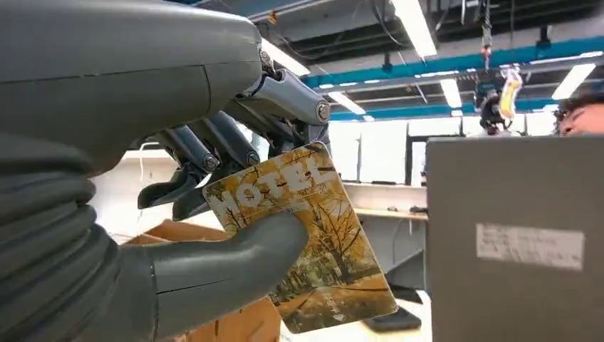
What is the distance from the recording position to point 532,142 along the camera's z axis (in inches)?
8.85

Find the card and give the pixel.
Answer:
(313, 242)
